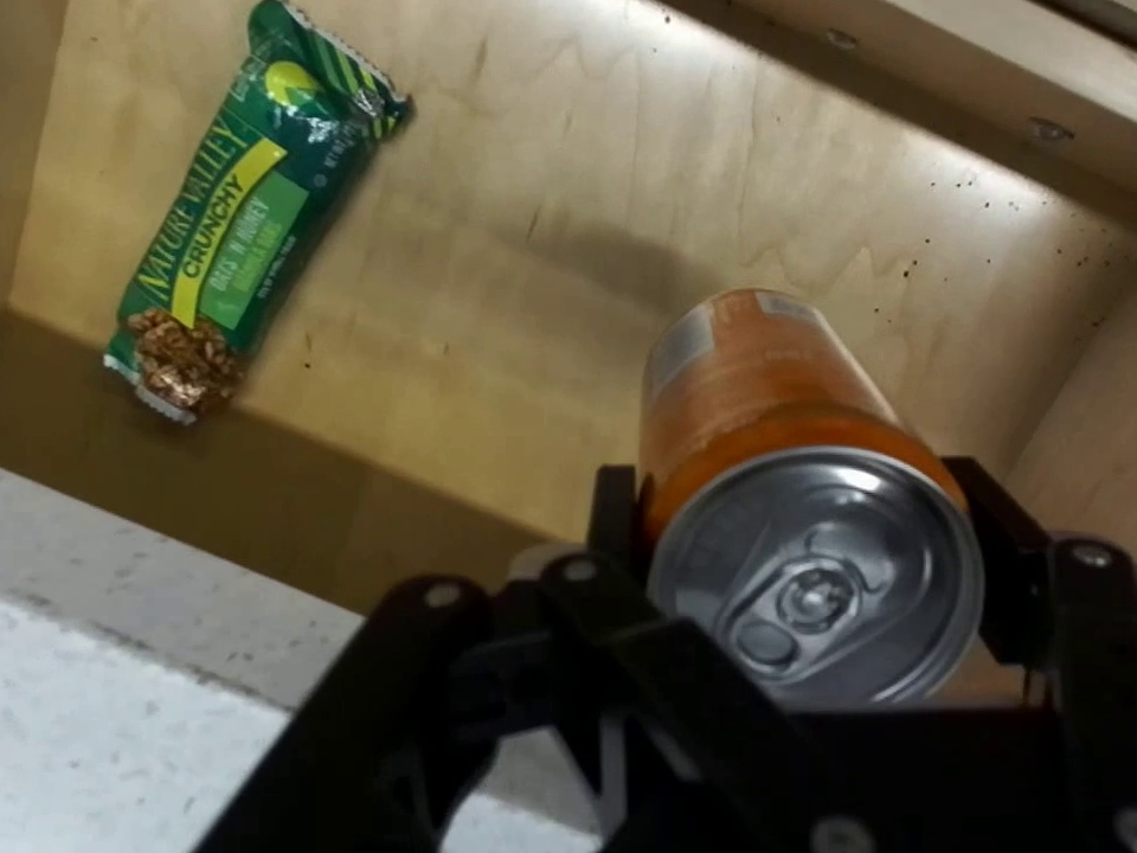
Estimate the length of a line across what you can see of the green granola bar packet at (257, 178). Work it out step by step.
Actual size ≈ 13.0 cm
Edge pixels: (130, 382), (342, 44)
Size in pixels = √((342 − 130)² + (382 − 44)²) = 399 px
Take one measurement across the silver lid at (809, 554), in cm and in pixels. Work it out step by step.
Actual size ≈ 5.1 cm
Edge pixels: (714, 480), (954, 668)
Size in pixels = √((954 − 714)² + (668 − 480)²) = 305 px
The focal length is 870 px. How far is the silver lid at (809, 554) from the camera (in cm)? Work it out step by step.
Distance from the camera = focal length × actual size / size in pixels = 870 × 5.1 / 305 = 14.5 cm
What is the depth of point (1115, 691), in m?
0.091
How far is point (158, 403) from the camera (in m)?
0.286
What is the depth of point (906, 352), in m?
0.290
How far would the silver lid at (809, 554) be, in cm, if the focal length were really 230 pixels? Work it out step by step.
Distance from the camera = focal length × actual size / size in pixels = 230 × 5.1 / 305 = 3.8 cm
